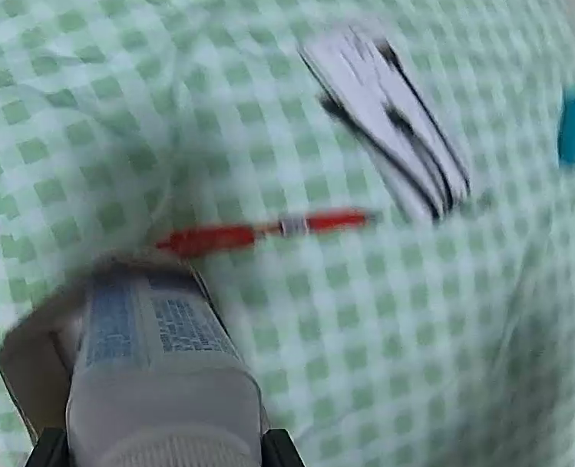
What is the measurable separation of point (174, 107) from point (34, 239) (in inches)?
4.44

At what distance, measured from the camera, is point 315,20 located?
1.014 feet

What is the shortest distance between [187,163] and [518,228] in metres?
0.25

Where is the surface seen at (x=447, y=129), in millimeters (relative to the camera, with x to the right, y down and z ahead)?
(121, -79, 332)

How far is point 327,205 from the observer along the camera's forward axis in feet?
0.97

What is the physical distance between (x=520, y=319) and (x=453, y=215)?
0.328ft

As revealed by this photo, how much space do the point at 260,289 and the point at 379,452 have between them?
5.42 inches

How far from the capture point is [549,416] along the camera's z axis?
0.34 m

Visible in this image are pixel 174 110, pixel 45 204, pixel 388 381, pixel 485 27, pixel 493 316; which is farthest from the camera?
pixel 485 27

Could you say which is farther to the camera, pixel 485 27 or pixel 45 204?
pixel 485 27

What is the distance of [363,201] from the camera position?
303mm

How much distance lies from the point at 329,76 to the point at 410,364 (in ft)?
0.63

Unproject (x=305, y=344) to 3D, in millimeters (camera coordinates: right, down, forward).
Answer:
(12, 66, 281)

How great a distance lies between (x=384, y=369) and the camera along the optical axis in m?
0.30

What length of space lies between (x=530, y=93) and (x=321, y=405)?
31.8 centimetres

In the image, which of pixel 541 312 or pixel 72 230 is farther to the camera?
pixel 541 312

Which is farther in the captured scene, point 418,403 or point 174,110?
point 418,403

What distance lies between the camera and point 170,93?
0.887 feet

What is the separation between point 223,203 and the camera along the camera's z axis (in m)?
0.28

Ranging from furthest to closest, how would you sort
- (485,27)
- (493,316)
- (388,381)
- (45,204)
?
1. (485,27)
2. (493,316)
3. (388,381)
4. (45,204)

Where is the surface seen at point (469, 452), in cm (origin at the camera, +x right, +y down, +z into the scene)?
(14.7, 15.4, 31.3)

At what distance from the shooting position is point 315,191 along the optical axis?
0.29 metres

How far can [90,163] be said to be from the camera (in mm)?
252
